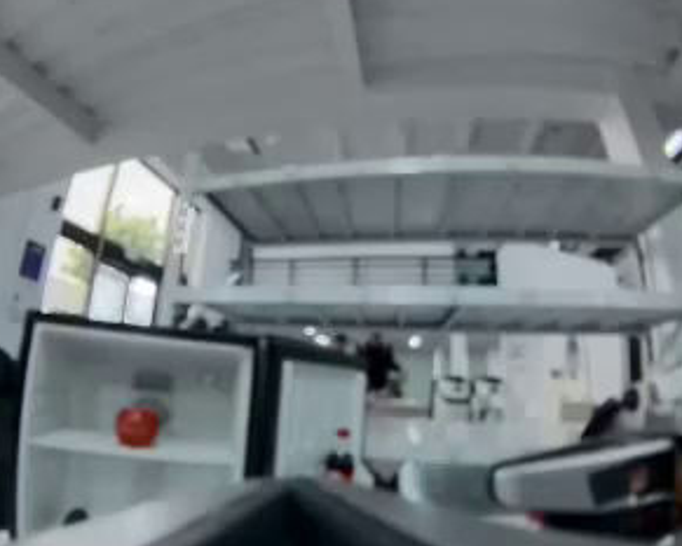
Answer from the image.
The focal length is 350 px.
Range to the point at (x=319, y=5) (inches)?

62.0 inches

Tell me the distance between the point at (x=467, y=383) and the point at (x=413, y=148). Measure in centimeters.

342.8 centimeters

